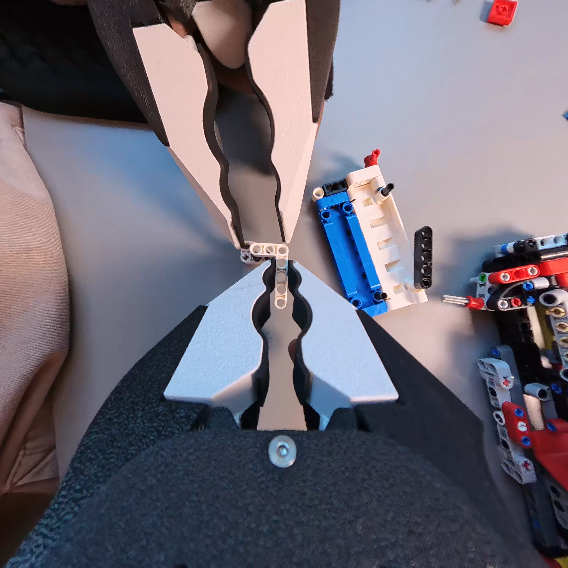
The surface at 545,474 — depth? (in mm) around 141 mm
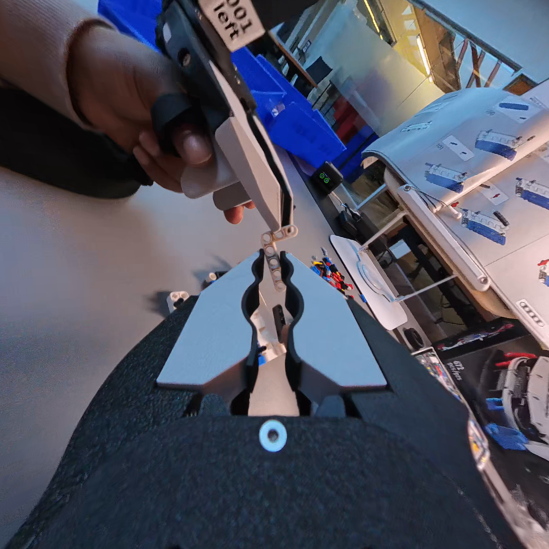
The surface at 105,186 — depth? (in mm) around 197 mm
